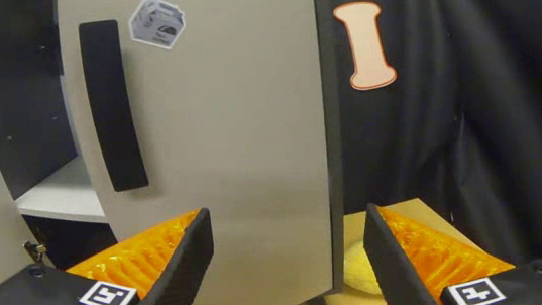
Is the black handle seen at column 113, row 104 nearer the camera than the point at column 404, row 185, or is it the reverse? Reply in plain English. That's the black handle seen at column 113, row 104.
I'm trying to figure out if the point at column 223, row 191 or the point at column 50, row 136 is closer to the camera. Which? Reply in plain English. The closer one is the point at column 223, row 191.
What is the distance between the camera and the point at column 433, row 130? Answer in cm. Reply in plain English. The camera is 97.4 centimetres from the point at column 433, row 130.
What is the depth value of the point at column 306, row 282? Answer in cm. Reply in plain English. It's about 43.4 centimetres away.
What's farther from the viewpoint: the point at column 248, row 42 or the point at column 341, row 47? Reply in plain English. The point at column 341, row 47 is farther.
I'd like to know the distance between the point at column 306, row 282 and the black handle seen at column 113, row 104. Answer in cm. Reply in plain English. Around 36.6 centimetres.
